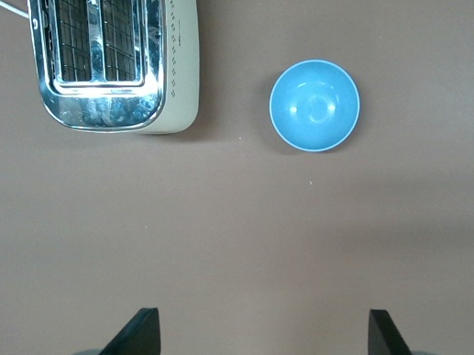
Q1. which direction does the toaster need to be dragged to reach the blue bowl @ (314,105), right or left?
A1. right

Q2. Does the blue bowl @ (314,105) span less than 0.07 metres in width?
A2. no

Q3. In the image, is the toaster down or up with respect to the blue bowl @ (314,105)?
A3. up

